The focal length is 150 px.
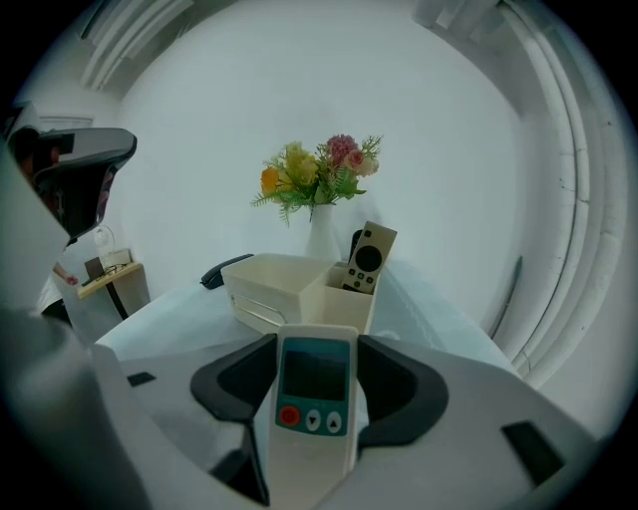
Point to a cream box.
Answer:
(275, 284)

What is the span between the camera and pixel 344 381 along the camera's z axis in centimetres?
7.6

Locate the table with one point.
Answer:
[150,319]

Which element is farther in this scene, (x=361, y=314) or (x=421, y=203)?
(x=421, y=203)

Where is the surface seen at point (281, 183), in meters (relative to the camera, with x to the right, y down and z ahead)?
(-0.071, -0.144, 0.269)

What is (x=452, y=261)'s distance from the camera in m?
0.495

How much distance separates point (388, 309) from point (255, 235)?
1.753 feet

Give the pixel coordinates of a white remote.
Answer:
(316, 398)

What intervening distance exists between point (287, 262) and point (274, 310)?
0.107 m

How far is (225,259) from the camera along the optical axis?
0.641 m

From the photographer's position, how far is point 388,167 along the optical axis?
44.2 centimetres

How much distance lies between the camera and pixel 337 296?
8.14 inches

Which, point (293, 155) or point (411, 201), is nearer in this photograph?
point (293, 155)

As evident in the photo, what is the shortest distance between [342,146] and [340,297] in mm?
267

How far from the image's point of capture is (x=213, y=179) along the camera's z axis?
0.533 meters

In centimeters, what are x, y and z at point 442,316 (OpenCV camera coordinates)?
(24.2, 11.4, 23.5)

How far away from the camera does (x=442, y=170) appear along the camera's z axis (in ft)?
1.334

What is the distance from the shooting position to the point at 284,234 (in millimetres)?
561

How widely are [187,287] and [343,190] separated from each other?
51.3cm

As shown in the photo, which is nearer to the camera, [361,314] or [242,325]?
[361,314]
